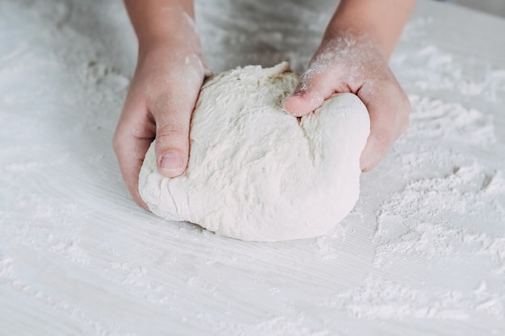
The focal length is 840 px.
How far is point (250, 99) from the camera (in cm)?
70.6
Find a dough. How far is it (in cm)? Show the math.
Pixel: (263, 160)
Opposite edges: (139, 184), (366, 138)
Size in the image = sqrt((366 - 139)^2 + (184 - 138)^2) = 232 px
Physical size ≈ 18.5 cm
Distance = focal length * physical size / size in the image = 840 * 18.5 / 232 = 67.0 cm
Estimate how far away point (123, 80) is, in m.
0.857
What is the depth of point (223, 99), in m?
0.706
